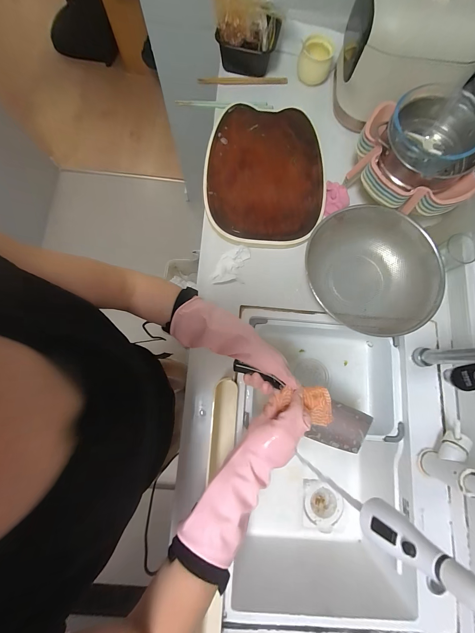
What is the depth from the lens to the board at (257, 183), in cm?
61.3
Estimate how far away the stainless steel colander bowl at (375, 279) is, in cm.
58.0
